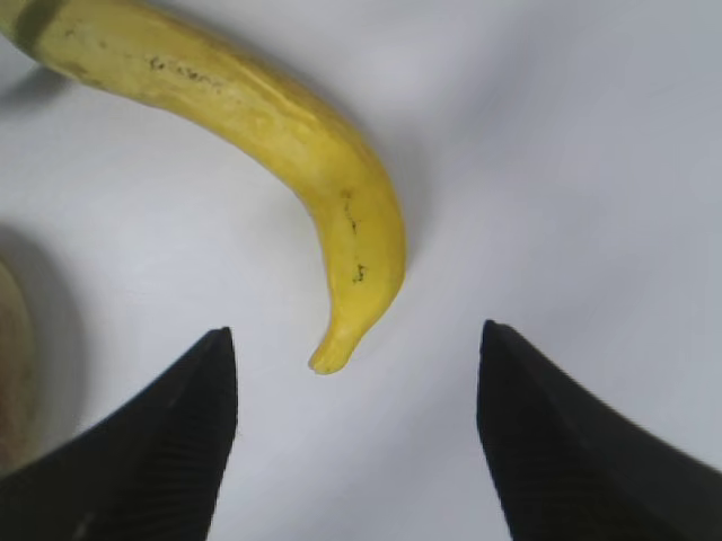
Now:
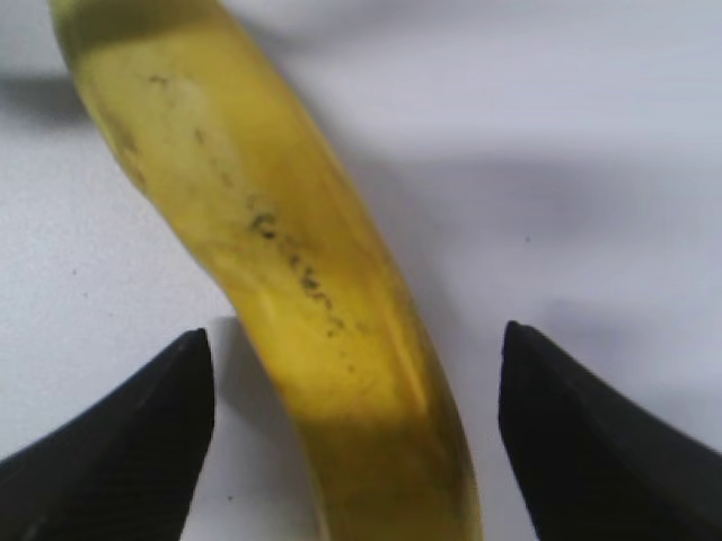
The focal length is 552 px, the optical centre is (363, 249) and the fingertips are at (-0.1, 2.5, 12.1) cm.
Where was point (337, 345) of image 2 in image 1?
[225, 94]
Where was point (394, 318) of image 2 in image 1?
[242, 66]
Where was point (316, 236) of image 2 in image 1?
[180, 52]
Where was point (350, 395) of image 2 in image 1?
[247, 113]
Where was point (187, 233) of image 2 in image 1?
[131, 92]
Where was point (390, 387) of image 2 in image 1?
[262, 97]
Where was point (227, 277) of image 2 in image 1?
[160, 99]
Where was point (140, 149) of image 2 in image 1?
[86, 69]
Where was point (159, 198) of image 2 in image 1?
[110, 85]
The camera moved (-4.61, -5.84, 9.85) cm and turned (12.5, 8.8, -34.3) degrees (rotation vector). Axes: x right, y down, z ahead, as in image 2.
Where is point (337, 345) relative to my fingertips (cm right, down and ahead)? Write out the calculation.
Match in image 1: (225, 94)
Lens distortion: small
Without the rotation = (225, 94) rotated by (-12.5, -8.8, 34.3) degrees = (223, 135)
Parallax in y = 135 - 345 = -210 px
Pixels from centre = 135 - 249 = -114 px
Depth = (focal length * move down - pixels from centre * move ahead) / parallax = (552 * (-5.84) - (-114) * 9.85) / (-210) = (-3223.68 - (-1122.9)) / (-210) = -2100.78 / (-210) = 10.0 cm
Right of the camera = (x - centre x) * depth / focal length = (337 - 363) * 10.0 / 552 = -0.5 cm
Down from the camera = (y - centre y) * depth / focal length = (345 - 249) * 10.0 / 552 = 1.7 cm
Offset = (right, down, depth) - fingertips = (-0.5, 1.7, 10.0) - (-0.1, 2.5, 12.1) = (-0.4, -0.8, -2.1) cm
Between the fingers? maybe
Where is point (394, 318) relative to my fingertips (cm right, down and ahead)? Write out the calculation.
Match in image 1: (242, 66)
Lens distortion: small
Without the rotation = (242, 66) rotated by (-12.5, -8.8, 34.3) degrees = (253, 124)
Parallax in y = 124 - 318 = -194 px
Pixels from centre = 124 - 249 = -125 px
Depth = (focal length * move down - pixels from centre * move ahead) / parallax = (552 * (-5.84) - (-125) * 9.85) / (-194) = (-3223.68 - (-1231.25)) / (-194) = -1992.43 / (-194) = 10.3 cm
Right of the camera = (x - centre x) * depth / focal length = (394 - 363) * 10.3 / 552 = 0.6 cm
Down from the camera = (y - centre y) * depth / focal length = (318 - 249) * 10.3 / 552 = 1.3 cm
Offset = (right, down, depth) - fingertips = (0.6, 1.3, 10.3) - (-0.1, 2.5, 12.1) = (0.7, -1.2, -1.8) cm
Between the fingers? no
